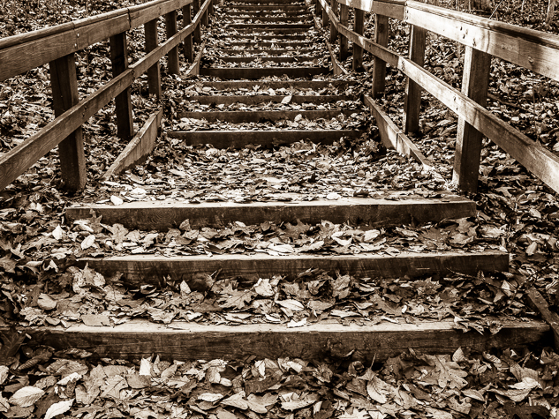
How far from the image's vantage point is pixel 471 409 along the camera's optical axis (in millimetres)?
2411

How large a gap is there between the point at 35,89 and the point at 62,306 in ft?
13.6

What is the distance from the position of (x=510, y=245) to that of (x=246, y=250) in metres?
1.67

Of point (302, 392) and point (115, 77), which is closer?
point (302, 392)

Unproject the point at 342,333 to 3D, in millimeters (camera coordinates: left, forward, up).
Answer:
(-323, 2700, -642)

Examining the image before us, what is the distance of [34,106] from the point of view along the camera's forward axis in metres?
5.57

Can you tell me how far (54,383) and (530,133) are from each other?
437 cm

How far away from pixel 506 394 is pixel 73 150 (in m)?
3.07

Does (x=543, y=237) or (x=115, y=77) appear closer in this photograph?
(x=543, y=237)

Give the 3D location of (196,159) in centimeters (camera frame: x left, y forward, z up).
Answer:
(84, 530, 51)

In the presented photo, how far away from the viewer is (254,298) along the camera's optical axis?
3.02 meters

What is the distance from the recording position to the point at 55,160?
173 inches

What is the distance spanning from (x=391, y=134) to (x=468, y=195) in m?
1.49

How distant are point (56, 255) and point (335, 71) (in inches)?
235

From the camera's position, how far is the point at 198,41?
9.13 m

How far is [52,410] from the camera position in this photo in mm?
2315

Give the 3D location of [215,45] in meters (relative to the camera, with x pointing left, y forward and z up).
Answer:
(1.19, 9.80, 3.08)

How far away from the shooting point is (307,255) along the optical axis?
3230 mm

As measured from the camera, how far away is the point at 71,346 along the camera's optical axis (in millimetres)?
2672

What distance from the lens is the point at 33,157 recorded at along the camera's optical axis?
2969 mm

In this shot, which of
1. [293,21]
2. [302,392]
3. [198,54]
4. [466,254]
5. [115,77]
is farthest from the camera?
[293,21]

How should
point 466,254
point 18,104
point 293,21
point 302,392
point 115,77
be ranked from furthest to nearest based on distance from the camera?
point 293,21
point 18,104
point 115,77
point 466,254
point 302,392
